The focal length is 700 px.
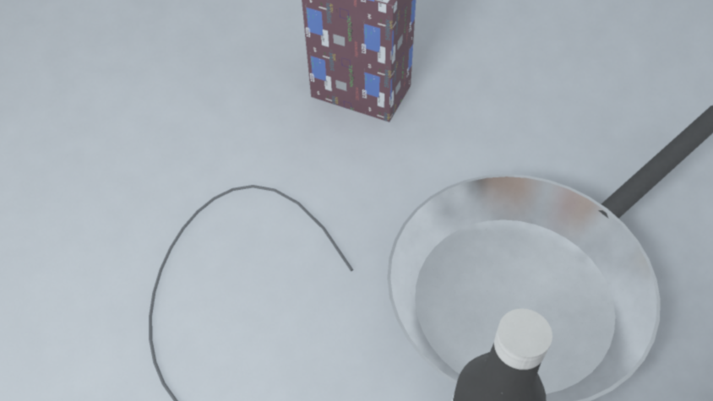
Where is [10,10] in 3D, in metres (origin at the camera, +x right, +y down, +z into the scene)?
(-0.467, -0.257, 0.944)

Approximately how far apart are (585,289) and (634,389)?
10.0 centimetres

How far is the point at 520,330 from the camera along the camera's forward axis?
399mm

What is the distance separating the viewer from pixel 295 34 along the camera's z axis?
0.90 meters

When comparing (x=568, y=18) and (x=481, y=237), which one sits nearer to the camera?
(x=481, y=237)

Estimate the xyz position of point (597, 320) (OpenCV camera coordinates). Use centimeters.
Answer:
(22.3, 11.1, 65.1)

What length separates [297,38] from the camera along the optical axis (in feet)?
2.95

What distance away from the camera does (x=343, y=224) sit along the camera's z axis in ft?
2.38

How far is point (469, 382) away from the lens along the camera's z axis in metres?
0.46

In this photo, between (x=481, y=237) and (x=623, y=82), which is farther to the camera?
(x=623, y=82)

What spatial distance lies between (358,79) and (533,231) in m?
0.25

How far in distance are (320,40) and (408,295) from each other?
0.957 ft

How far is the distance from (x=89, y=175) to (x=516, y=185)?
45.8 centimetres

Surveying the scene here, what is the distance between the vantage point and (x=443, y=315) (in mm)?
657

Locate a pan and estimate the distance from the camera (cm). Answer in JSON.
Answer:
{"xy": [537, 268], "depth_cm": 68.6}

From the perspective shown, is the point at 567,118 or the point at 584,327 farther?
the point at 567,118

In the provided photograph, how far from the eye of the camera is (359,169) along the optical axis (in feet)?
2.52

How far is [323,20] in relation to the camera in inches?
28.79
